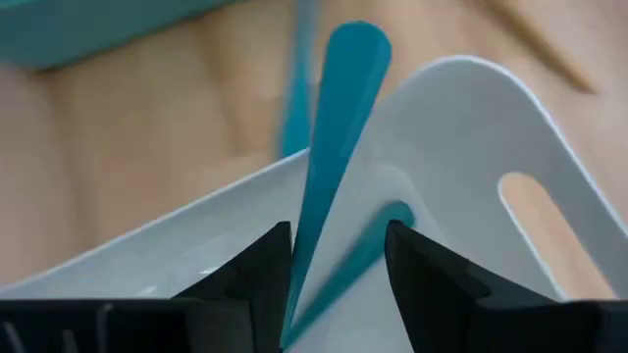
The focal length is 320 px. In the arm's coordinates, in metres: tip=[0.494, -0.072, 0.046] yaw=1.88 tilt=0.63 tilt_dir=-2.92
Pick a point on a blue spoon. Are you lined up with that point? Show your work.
Blue spoon: pixel (365, 253)
Going straight down, the gripper lands at: (329, 241)
Offset right in the image ≈ 0.017 m
Offset up in the image ≈ -0.005 m
Image right, in the arm's axes = (cos(yaw), sin(yaw)) = (cos(1.88), sin(1.88)) = (-0.304, 0.953)
Image up, in the arm's axes = (-sin(yaw), cos(yaw)) = (-0.953, -0.304)
Move = offset right × image right + offset up × image up = 0.017 × (-0.304, 0.953) + (-0.005) × (-0.953, -0.304) = (0.000, 0.018) m
Goal = tip + move = (0.494, -0.072) + (0.000, 0.018) = (0.494, -0.054) m
Length of the move = √(0.000² + 0.018²) = 0.018 m
Lined up (within 0.02 m)? 0.018 < 0.02, so yes
